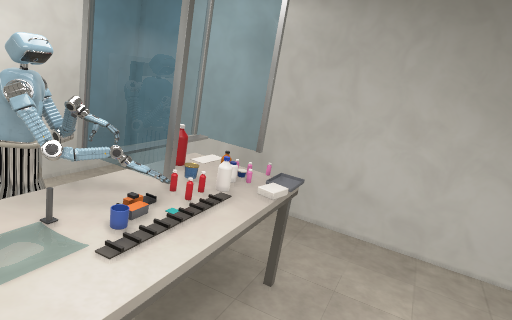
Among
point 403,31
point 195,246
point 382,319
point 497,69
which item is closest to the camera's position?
point 195,246

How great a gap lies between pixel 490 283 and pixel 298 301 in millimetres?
2127

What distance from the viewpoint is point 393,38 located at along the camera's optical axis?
3.538m

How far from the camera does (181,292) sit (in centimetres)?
258.8

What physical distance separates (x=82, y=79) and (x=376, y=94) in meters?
2.718

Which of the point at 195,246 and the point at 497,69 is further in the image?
the point at 497,69

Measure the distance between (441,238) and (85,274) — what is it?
11.338ft

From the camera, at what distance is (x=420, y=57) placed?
3464 millimetres

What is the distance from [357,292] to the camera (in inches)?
117.06

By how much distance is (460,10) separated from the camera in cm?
326.8

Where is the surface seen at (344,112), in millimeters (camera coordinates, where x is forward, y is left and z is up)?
(3851, -947, 508)

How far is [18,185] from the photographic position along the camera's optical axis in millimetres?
1930

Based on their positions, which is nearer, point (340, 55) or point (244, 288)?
point (244, 288)

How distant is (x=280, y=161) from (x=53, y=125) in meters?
2.633

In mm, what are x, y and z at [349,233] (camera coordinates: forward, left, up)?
(4038, -1049, -825)

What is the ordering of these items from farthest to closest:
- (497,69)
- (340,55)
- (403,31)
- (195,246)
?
(340,55) → (403,31) → (497,69) → (195,246)

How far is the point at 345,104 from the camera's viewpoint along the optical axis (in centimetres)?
383.4

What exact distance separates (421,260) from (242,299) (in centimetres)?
214.3

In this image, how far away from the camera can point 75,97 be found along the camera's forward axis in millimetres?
1929

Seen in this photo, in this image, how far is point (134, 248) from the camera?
1.468m

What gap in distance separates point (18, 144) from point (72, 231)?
69.6 centimetres

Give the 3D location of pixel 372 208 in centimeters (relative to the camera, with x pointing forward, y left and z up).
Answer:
(388.5, -125.8, -52.4)

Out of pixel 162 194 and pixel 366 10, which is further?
pixel 366 10
